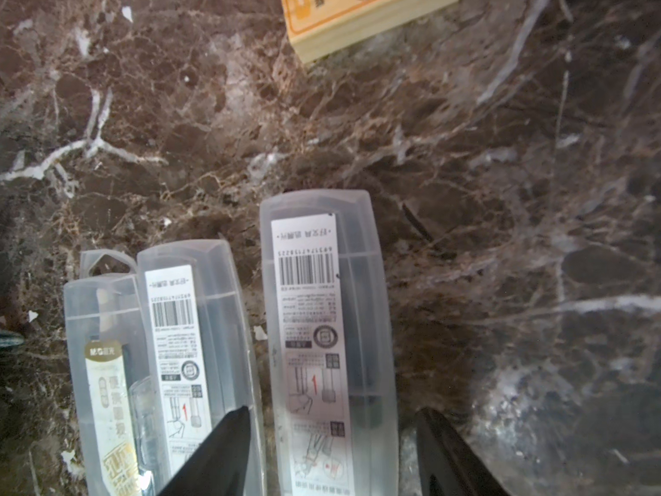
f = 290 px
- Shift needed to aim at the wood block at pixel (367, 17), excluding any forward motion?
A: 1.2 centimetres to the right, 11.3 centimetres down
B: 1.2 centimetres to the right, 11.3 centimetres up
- B: 1.2 centimetres to the right, 11.3 centimetres up
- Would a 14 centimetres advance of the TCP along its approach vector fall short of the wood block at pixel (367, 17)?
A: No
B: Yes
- A: No
